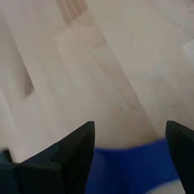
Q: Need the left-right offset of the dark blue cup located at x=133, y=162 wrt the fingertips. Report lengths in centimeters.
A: Right: 0.7 cm
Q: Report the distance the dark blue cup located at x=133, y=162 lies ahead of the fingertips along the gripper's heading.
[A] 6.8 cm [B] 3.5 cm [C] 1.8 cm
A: [C]
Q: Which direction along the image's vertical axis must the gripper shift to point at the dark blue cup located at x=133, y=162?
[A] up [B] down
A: [B]
